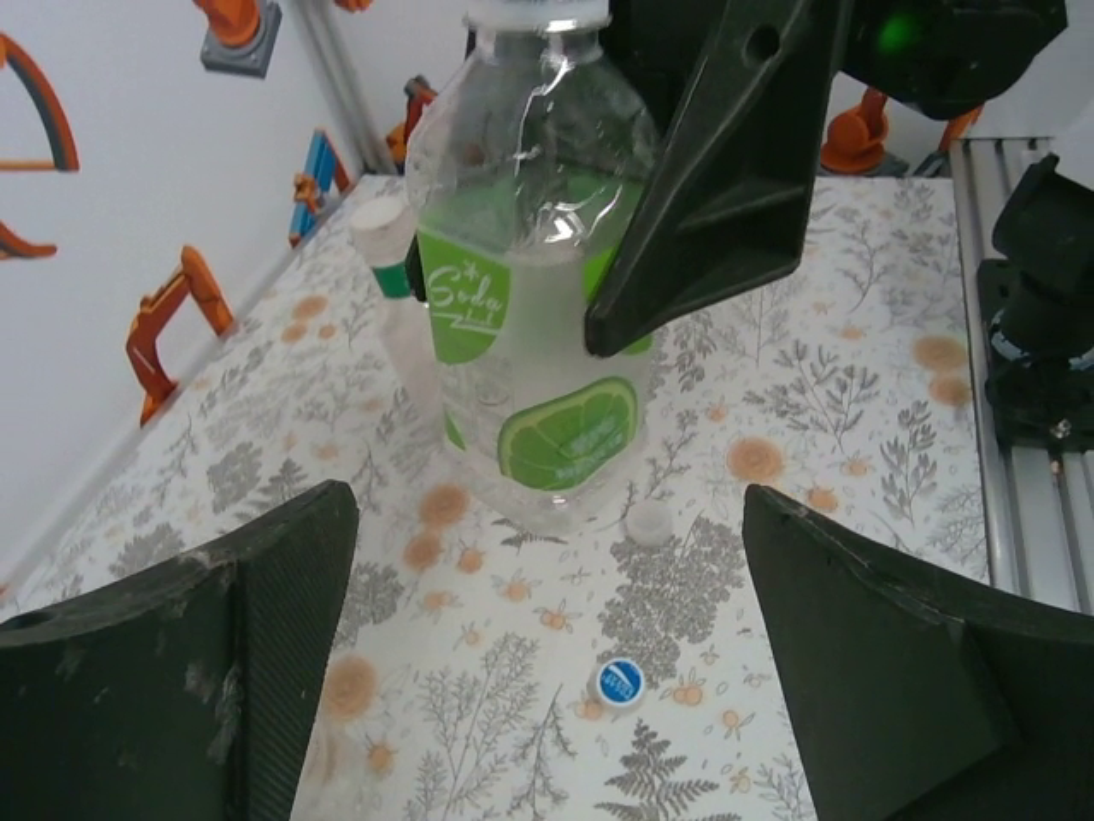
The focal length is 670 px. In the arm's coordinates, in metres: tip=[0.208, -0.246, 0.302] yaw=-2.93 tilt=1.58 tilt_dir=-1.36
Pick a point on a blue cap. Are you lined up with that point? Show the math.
Blue cap: pixel (617, 681)
Going straight down, the gripper lands at: (663, 790)
Error right in the image ≈ -0.021 m
Error up in the image ≈ 0.057 m
Image right, in the arm's axes = (cos(yaw), sin(yaw)) = (cos(-2.93), sin(-2.93)) = (-0.978, -0.210)
Image up, in the arm's axes = (-sin(yaw), cos(yaw)) = (0.210, -0.978)
Move = error right × image right + error up × image up = -0.021 × (-0.978, -0.210) + 0.057 × (0.210, -0.978) = (0.033, -0.051) m
Target = tip + move = (0.208, -0.246) + (0.033, -0.051) = (0.241, -0.297) m
Distance to move = √(0.033² + (-0.051)²) = 0.061 m
Lined up (within 0.02 m)? 0.061 ≥ 0.02, so no
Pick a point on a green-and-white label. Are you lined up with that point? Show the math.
Green-and-white label: pixel (544, 437)
Going straight down, the gripper lands at: (663, 790)
Error right in the image ≈ -0.006 m
Error up in the image ≈ 0.034 m
Image right, in the arm's axes = (cos(yaw), sin(yaw)) = (cos(-2.93), sin(-2.93)) = (-0.978, -0.210)
Image up, in the arm's axes = (-sin(yaw), cos(yaw)) = (0.210, -0.978)
Move = error right × image right + error up × image up = -0.006 × (-0.978, -0.210) + 0.034 × (0.210, -0.978) = (0.013, -0.032) m
Target = tip + move = (0.208, -0.246) + (0.013, -0.032) = (0.221, -0.278) m
Distance to move = √(0.013² + (-0.032)²) = 0.035 m
Lined up (within 0.02 m)? 0.035 ≥ 0.02, so no
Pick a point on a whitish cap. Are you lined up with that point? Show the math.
Whitish cap: pixel (646, 524)
Going straight down, the gripper lands at: (663, 790)
Error right in the image ≈ 0.005 m, ignoring height (the point only appears left of the landing spot because of the viewpoint)
Error up in the image ≈ 0.163 m
Image right, in the arm's axes = (cos(yaw), sin(yaw)) = (cos(-2.93), sin(-2.93)) = (-0.978, -0.210)
Image up, in the arm's axes = (-sin(yaw), cos(yaw)) = (0.210, -0.978)
Move = error right × image right + error up × image up = 0.005 × (-0.978, -0.210) + 0.163 × (0.210, -0.978) = (0.029, -0.160) m
Target = tip + move = (0.208, -0.246) + (0.029, -0.160) = (0.237, -0.406) m
Distance to move = √(0.029² + (-0.160)²) = 0.163 m
Lined up (within 0.02 m)? 0.163 ≥ 0.02, so no
